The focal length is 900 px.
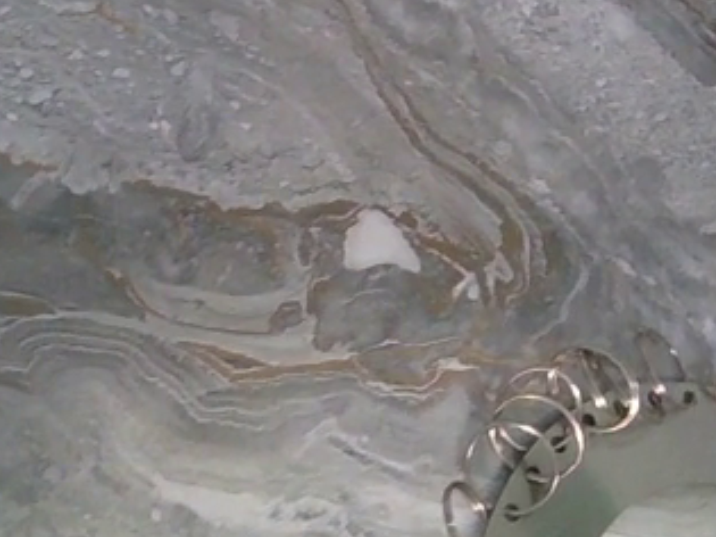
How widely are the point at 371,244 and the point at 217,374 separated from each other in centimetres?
5.5

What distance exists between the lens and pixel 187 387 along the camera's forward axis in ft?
0.691

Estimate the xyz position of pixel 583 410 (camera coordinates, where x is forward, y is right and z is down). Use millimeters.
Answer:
(246, 59, 37)

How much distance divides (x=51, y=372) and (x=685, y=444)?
16.9 centimetres

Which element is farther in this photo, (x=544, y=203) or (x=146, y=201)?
(x=544, y=203)

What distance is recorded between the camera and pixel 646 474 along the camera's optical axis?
247 millimetres

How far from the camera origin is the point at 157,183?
22.5 centimetres

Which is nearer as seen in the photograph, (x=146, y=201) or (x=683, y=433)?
(x=146, y=201)

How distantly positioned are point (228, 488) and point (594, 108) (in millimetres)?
164

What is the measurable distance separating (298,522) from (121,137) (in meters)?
0.104

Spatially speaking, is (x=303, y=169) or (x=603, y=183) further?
(x=603, y=183)

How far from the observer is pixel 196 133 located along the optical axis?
233 millimetres

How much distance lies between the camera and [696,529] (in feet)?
0.808

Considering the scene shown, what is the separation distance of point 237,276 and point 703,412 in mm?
136

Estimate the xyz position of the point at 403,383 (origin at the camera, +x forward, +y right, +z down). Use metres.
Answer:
(0.230, 0.011, 0.029)

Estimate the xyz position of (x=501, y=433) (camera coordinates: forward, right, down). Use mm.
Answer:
(235, 36, 42)

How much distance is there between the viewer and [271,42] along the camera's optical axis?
25.1cm

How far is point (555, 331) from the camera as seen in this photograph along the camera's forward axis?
252 mm

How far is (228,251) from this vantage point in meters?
0.225

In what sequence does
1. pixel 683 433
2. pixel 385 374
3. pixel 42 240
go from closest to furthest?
pixel 42 240 → pixel 385 374 → pixel 683 433

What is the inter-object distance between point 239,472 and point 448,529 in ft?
0.174

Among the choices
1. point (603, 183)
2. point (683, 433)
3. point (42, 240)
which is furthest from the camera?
point (603, 183)

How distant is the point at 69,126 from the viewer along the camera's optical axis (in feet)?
0.724
